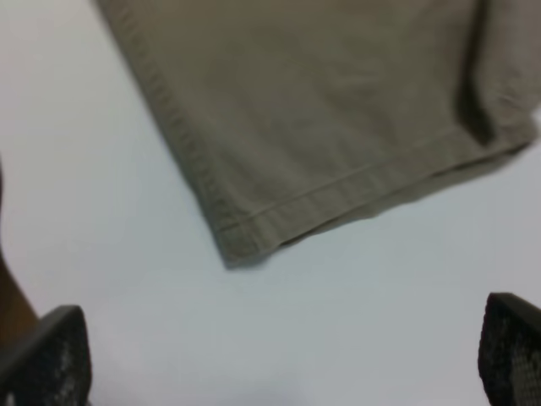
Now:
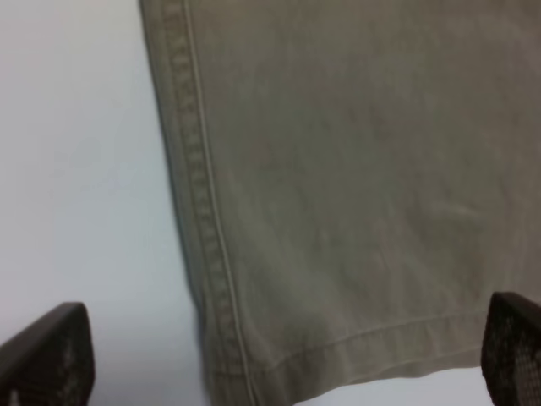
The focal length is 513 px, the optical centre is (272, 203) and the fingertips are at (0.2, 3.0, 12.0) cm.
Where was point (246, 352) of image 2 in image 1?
[233, 206]
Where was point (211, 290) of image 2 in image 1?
[198, 171]
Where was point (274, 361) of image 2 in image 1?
[256, 211]
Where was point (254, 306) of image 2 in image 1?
[229, 176]
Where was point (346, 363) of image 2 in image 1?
[312, 210]
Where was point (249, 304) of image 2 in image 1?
[226, 175]
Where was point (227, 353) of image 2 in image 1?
[220, 211]
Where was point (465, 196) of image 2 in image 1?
[358, 67]
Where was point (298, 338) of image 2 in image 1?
[269, 195]
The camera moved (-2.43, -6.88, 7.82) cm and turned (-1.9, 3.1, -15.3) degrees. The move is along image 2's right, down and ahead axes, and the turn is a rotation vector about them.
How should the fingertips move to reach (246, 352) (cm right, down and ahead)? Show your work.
Same point in image 1: (233, 206)
Lens distortion: small
Corrected for the turn = (233, 206) rotated by (1.9, -3.1, 15.3) degrees = (208, 175)
Parallax in y = 175 − 352 = -177 px
Pixels from centre = 175 − 203 = -28 px
Depth = (focal length × move down − pixels from centre × move ahead) / parallax = (513 × (-6.88) − (-28) × 7.82) / (-177) = (-3529.44 − (-218.96)) / (-177) = -3310.48 / (-177) = 18.7 cm
Right of the camera = (x − centre x) × depth / focal length = (246 − 272) × 18.7 / 513 = -0.9 cm
Down from the camera = (y − centre y) × depth / focal length = (352 − 203) × 18.7 / 513 = 5.4 cm
Offset = (right, down, depth) − fingertips = (-0.9, 5.4, 18.7) − (0.2, 3.0, 12.0) = (-1.1, 2.4, 6.7) cm
Between the fingers? no
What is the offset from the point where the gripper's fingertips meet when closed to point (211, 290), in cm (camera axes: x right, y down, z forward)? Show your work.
Same point in image 1: (198, 171)
Lens distortion: small
Corrected for the turn = (198, 171) rotated by (1.9, -3.1, 15.3) degrees = (183, 131)
Parallax in y = 131 − 290 = -159 px
Pixels from centre = 131 − 203 = -72 px
Depth = (focal length × move down − pixels from centre × move ahead) / parallax = (513 × (-6.88) − (-72) × 7.82) / (-159) = (-3529.44 − (-563.04)) / (-159) = -2966.4 / (-159) = 18.7 cm
Right of the camera = (x − centre x) × depth / focal length = (211 − 272) × 18.7 / 513 = -2.2 cm
Down from the camera = (y − centre y) × depth / focal length = (290 − 203) × 18.7 / 513 = 3.2 cm
Offset = (right, down, depth) − fingertips = (-2.2, 3.2, 18.7) − (0.2, 3.0, 12.0) = (-2.4, 0.2, 6.7) cm
Between the fingers? no
